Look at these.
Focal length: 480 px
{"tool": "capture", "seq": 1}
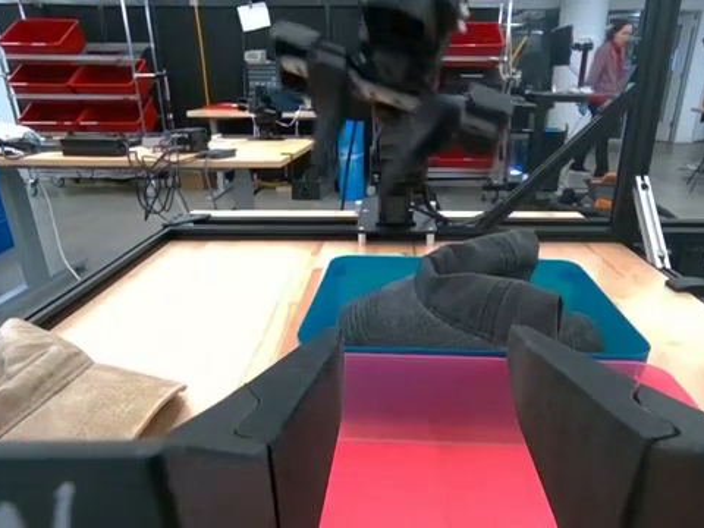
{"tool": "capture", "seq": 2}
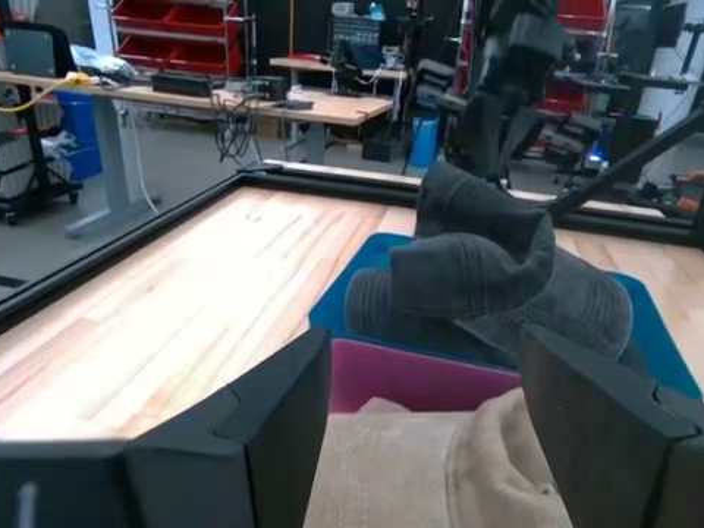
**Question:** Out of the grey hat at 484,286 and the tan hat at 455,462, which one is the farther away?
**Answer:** The grey hat

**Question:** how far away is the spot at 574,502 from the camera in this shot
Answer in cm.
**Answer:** 8 cm

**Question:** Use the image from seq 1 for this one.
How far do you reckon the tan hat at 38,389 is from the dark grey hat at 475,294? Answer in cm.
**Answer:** 32 cm

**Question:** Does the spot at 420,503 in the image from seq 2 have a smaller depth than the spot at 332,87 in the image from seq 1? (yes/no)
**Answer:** Yes

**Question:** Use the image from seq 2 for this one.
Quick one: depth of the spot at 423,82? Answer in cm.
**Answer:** 45 cm

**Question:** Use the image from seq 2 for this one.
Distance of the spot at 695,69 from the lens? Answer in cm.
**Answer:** 308 cm

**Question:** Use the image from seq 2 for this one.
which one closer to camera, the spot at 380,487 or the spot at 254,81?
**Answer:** The spot at 380,487

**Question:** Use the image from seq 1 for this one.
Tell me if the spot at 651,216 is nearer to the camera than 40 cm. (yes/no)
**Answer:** No

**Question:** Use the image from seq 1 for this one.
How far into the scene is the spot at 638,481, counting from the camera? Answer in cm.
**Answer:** 6 cm

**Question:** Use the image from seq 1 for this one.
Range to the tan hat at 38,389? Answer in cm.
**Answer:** 35 cm

